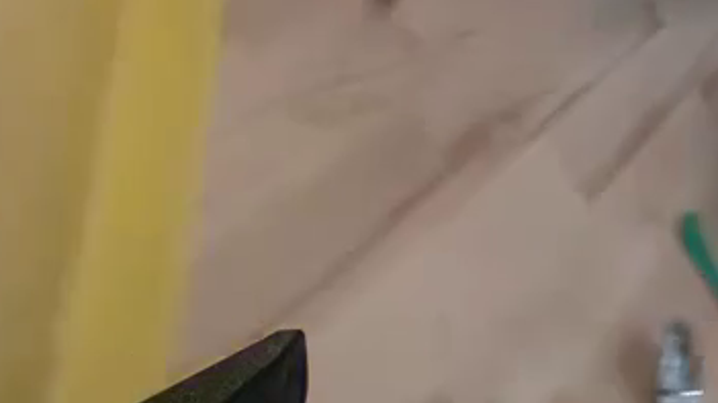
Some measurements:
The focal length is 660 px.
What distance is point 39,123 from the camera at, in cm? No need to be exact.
20cm.

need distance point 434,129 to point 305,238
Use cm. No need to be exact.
8cm.

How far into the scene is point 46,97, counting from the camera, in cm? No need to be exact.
20cm.

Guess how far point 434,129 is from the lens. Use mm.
270mm.

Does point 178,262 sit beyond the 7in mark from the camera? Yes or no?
No.

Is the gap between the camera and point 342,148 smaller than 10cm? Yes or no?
No.

